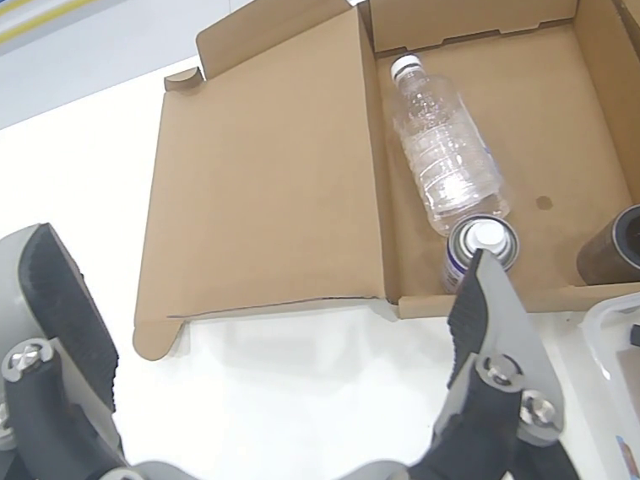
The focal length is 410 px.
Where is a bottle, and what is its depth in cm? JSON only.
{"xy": [454, 169], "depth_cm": 33.4}
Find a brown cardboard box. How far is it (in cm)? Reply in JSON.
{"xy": [285, 194], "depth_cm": 38.6}
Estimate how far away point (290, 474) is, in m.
0.341
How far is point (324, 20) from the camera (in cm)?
43.0
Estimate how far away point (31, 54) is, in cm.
216.8
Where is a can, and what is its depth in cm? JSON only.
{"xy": [476, 231], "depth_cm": 26.0}
